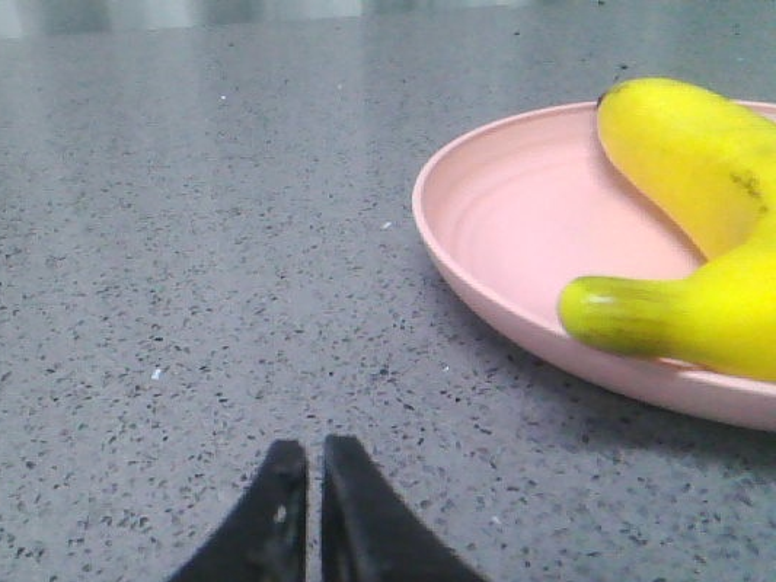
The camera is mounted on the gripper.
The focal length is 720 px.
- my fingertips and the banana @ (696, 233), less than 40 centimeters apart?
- yes
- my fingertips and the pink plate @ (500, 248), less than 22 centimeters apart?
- yes
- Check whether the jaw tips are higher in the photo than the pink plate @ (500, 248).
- no
